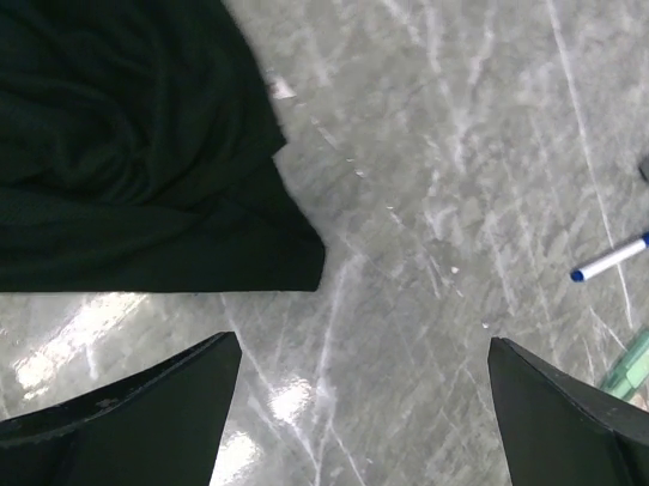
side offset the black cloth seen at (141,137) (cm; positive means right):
-11
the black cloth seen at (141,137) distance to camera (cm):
23
